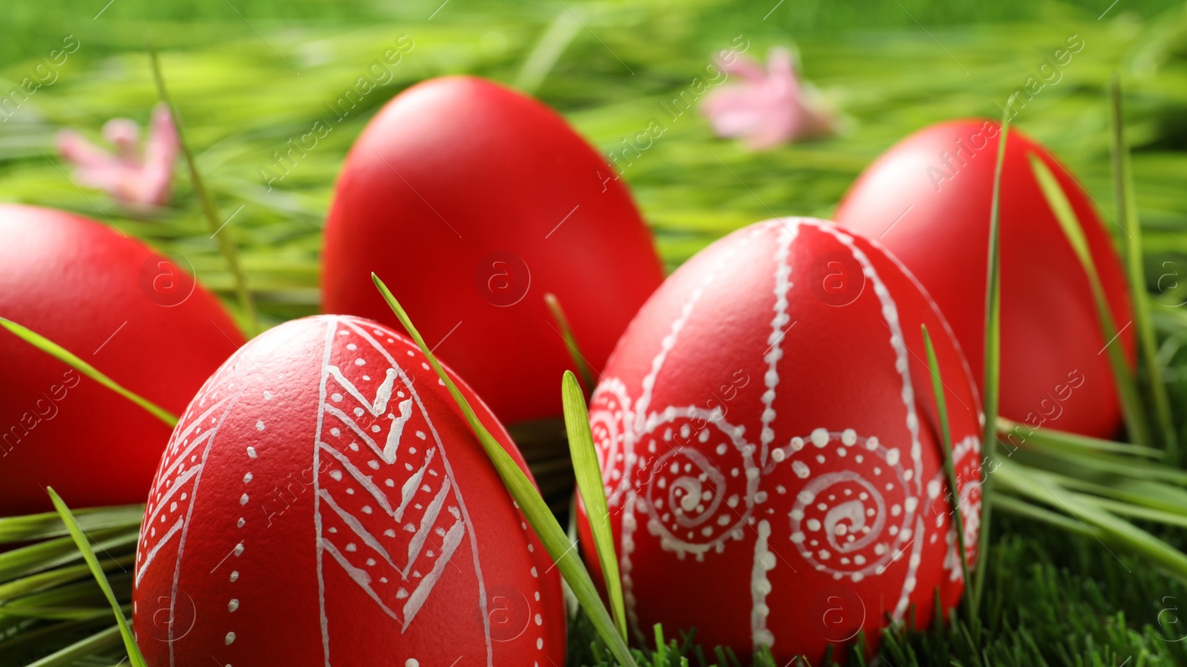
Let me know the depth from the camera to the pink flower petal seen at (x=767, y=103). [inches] 12.7 inches.
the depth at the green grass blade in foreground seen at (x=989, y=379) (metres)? 0.181 metres.
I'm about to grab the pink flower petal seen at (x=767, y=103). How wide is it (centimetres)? 2.1 centimetres.
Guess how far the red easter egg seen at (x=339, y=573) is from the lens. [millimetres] 152 millimetres.
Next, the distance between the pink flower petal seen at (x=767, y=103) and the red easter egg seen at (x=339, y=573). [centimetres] 19.6 centimetres.
